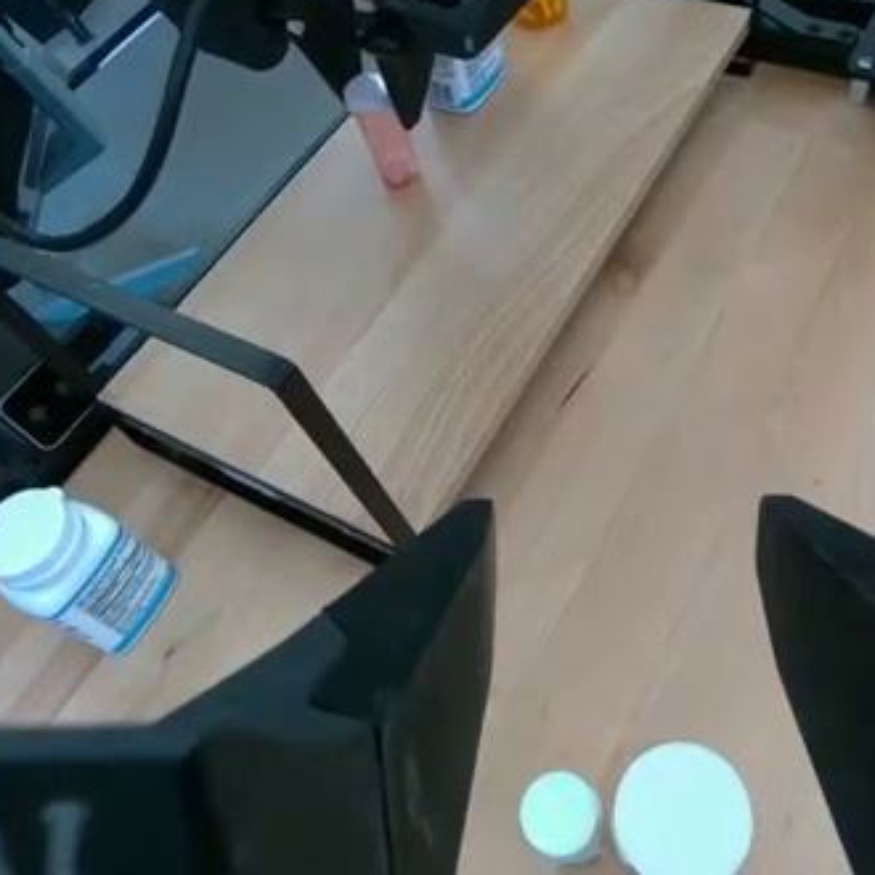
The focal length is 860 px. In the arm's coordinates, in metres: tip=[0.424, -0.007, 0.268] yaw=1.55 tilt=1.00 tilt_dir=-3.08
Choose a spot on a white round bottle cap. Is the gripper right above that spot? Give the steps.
White round bottle cap: pixel (680, 804)
Where the gripper would land: (666, 832)
Offset right in the picture ≈ 0.005 m
Offset up in the picture ≈ 0.008 m
Picture right, in the arm's axes = (cos(yaw), sin(yaw)) = (cos(1.55), sin(1.55)) = (0.021, 1.000)
Picture up, in the arm's axes = (-sin(yaw), cos(yaw)) = (-1.000, 0.021)
Move = offset right * picture right + offset up * picture up = 0.005 * (0.021, 1.000) + 0.008 * (-1.000, 0.021) = (-0.008, 0.005) m
Goal = tip + move = (0.424, -0.007) + (-0.008, 0.005) = (0.416, -0.002) m
Distance to move = sqrt((-0.008)^2 + 0.005^2) = 0.009 m
Lined up (within 0.02 m)? 0.009 < 0.02, so yes
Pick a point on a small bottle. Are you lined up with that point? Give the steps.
Small bottle: pixel (86, 579)
Where the gripper would land: (666, 832)
Offset right in the picture ≈ -0.240 m
Offset up in the picture ≈ 0.101 m
Picture right, in the arm's axes = (cos(yaw), sin(yaw)) = (cos(1.55), sin(1.55)) = (0.021, 1.000)
Picture up, in the arm's axes = (-sin(yaw), cos(yaw)) = (-1.000, 0.021)
Move = offset right * picture right + offset up * picture up = -0.240 * (0.021, 1.000) + 0.101 * (-1.000, 0.021) = (-0.106, -0.238) m
Goal = tip + move = (0.424, -0.007) + (-0.106, -0.238) = (0.318, -0.245) m
Distance to move = sqrt((-0.106)^2 + (-0.238)^2) = 0.261 m
Lined up (within 0.02 m)? 0.261 >= 0.02, so no
